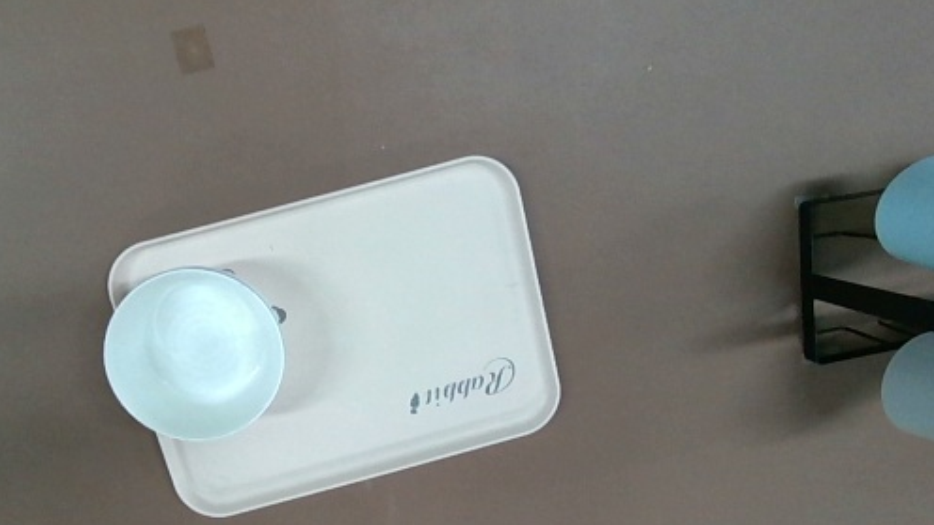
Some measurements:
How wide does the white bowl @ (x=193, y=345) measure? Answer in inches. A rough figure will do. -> 5 inches.
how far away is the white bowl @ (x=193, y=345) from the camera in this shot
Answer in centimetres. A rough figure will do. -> 53 centimetres.
